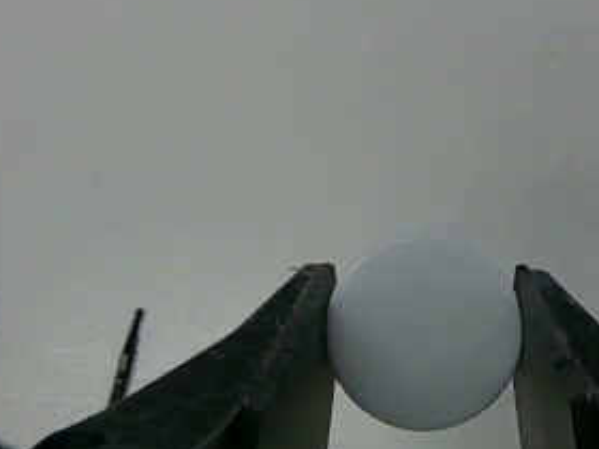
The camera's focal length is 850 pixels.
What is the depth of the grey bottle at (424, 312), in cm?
12.8
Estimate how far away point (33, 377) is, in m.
0.40
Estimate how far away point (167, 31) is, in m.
0.46
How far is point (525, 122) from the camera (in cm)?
43.9
